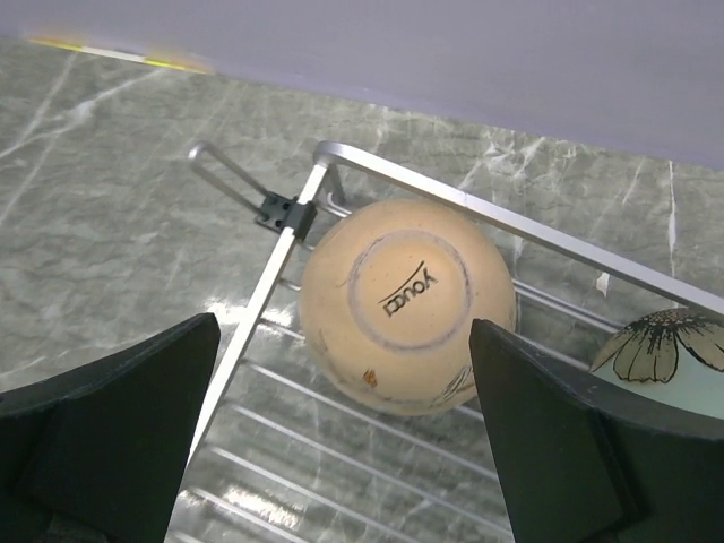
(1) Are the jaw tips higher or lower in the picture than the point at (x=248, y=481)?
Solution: Higher
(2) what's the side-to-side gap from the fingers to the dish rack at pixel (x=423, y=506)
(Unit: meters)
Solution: Right by 0.044 meters
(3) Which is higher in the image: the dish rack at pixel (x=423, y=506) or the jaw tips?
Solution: The jaw tips
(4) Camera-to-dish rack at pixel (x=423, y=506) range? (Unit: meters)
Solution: 0.265 meters
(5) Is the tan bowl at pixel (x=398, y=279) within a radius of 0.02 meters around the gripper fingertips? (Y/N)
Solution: N
